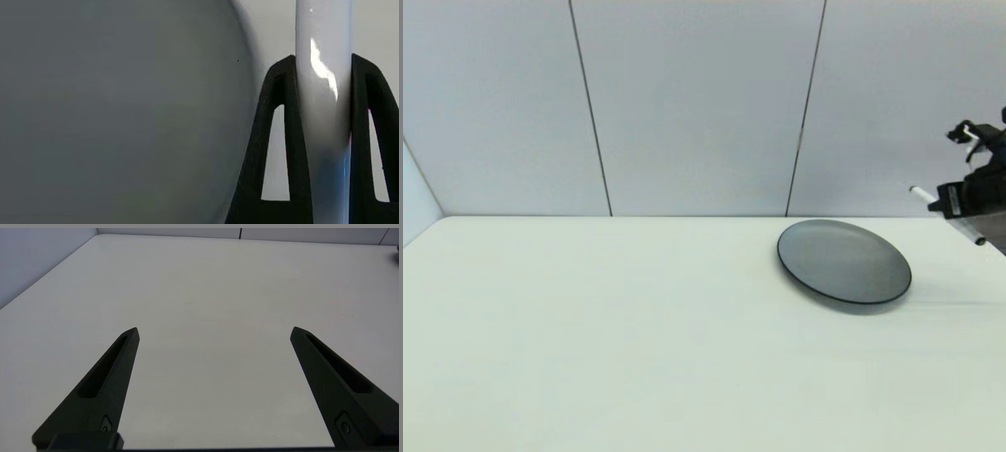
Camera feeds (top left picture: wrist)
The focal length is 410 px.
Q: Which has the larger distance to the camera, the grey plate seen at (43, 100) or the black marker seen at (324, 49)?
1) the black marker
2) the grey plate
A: 2)
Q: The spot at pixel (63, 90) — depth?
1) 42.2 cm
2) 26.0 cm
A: 2)
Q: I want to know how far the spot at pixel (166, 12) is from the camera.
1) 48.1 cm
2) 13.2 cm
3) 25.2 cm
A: 3)
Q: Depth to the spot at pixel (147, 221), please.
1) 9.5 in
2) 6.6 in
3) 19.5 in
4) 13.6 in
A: 1)
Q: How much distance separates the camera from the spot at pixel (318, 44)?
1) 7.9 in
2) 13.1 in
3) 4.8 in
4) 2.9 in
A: 3)
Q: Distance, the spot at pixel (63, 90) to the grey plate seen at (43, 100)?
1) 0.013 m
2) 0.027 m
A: 1)
